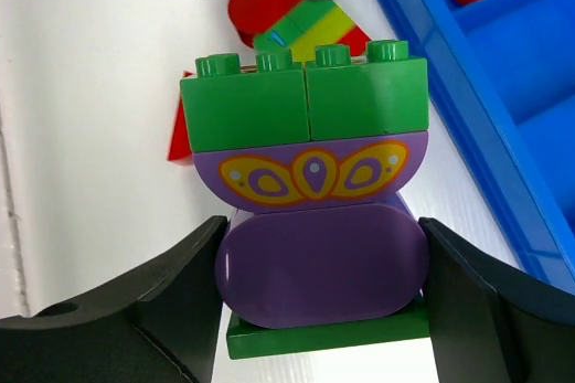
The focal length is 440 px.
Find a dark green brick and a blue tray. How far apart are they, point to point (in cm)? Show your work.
Dark green brick: at (249, 340), depth ≈ 12.9 cm
Blue tray: at (553, 72), depth ≈ 32.9 cm
Offset in the image plane ≈ 23.0 cm
Depth offset = 32.9 − 12.9 = 20.0 cm
Distance = √(offset in the image plane² + depth offset²) = √(23.0² + 20.0²) = 30.5 cm
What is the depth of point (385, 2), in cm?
32.9
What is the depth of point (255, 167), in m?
0.114
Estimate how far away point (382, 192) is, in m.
0.119
